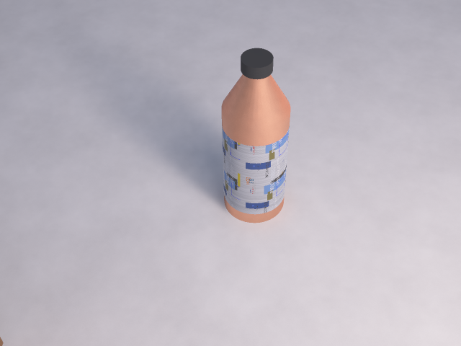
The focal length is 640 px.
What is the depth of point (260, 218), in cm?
69.2
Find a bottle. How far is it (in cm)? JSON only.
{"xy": [255, 140], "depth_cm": 60.8}
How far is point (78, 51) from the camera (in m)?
0.92
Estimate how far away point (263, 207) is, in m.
0.68
